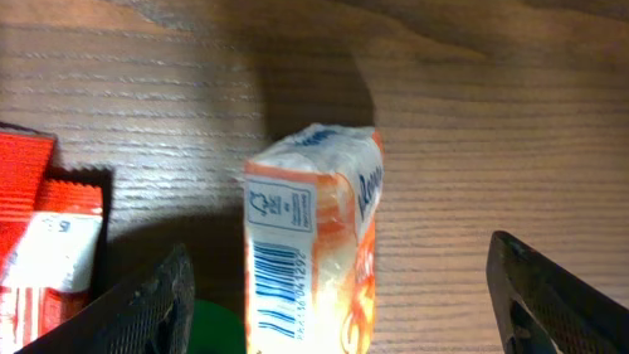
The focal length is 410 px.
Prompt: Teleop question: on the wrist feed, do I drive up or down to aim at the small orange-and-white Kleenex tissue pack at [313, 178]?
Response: up

